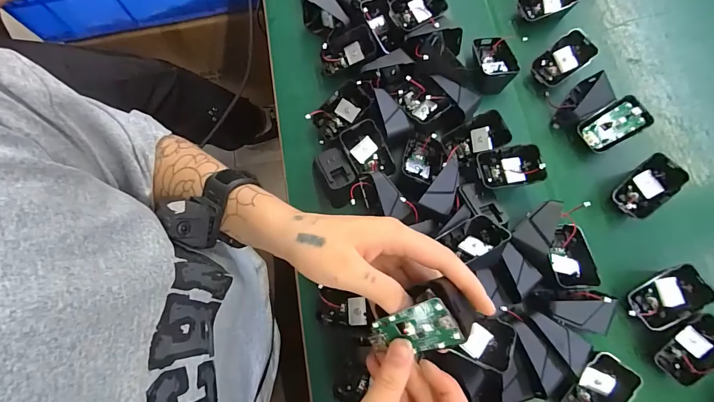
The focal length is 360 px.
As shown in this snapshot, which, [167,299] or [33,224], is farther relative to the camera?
[167,299]

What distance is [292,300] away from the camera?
50.4cm

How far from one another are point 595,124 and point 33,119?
20.24 inches

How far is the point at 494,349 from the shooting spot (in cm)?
31.6

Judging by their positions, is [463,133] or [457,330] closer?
[457,330]

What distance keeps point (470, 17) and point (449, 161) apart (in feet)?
0.879

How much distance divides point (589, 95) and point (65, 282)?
0.500 metres

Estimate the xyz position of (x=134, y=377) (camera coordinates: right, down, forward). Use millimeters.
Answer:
(-126, 100, 202)

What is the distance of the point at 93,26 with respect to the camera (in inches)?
32.76

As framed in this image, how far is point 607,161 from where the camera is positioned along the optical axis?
44.4 cm

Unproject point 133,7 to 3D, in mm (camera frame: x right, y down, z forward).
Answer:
(-511, -442, 817)

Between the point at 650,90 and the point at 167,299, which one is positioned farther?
the point at 650,90

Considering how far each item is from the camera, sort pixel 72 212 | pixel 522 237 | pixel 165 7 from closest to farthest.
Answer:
1. pixel 72 212
2. pixel 522 237
3. pixel 165 7

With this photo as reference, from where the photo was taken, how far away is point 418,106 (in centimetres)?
42.6

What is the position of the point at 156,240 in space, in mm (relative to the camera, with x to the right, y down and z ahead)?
(-135, 27, 241)

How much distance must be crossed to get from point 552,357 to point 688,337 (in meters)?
0.153

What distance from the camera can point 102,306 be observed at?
186mm

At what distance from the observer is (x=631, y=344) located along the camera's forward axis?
1.233 feet

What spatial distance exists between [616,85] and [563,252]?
0.242m

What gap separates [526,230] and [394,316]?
20.4 cm

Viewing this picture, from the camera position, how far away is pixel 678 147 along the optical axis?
434 millimetres

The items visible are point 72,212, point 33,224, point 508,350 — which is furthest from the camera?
point 508,350

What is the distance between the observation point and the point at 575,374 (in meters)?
0.321
